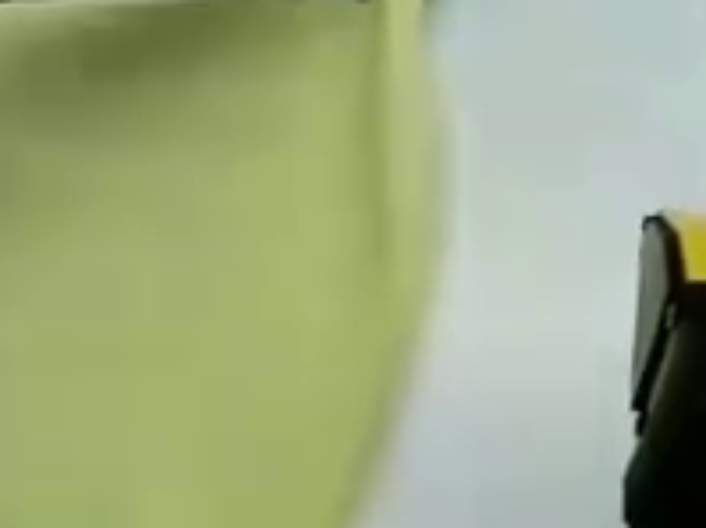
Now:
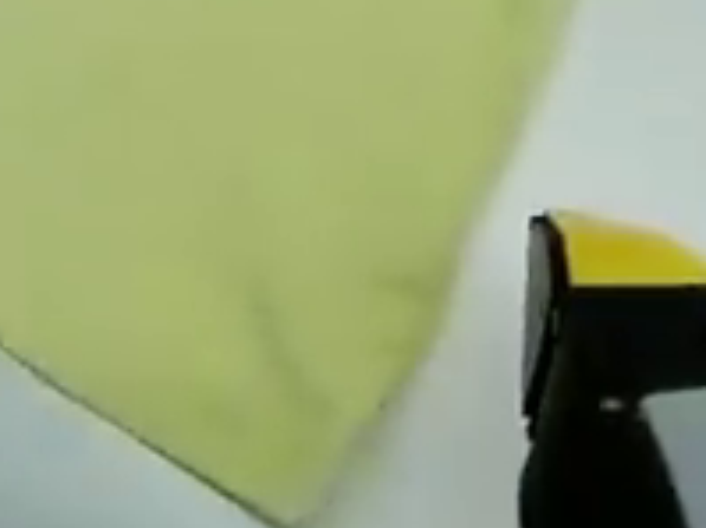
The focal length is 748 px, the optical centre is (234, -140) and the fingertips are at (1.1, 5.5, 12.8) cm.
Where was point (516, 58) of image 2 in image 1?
[384, 335]
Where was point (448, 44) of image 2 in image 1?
[313, 327]
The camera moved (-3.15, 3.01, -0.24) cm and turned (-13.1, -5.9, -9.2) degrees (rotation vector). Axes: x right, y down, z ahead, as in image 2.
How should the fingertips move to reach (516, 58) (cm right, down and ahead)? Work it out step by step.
In image 1: (384, 335)
Lens distortion: too large to triangulate
Estimated depth ≈ 16.3 cm
Right of the camera ≈ 6.6 cm
Down from the camera ≈ 4.7 cm
Offset = (right, down, depth) − fingertips = (6.6, 4.7, 16.3) − (1.1, 5.5, 12.8) = (5.5, -0.8, 3.5) cm
Between the fingers? no
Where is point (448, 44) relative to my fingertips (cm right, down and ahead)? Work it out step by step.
In image 1: (313, 327)
Lens distortion: too large to triangulate
Estimated depth ≈ 17.4 cm
Right of the camera ≈ 5.3 cm
Down from the camera ≈ 4.5 cm
Offset = (right, down, depth) − fingertips = (5.3, 4.5, 17.4) − (1.1, 5.5, 12.8) = (4.2, -1.0, 4.6) cm
Between the fingers? no
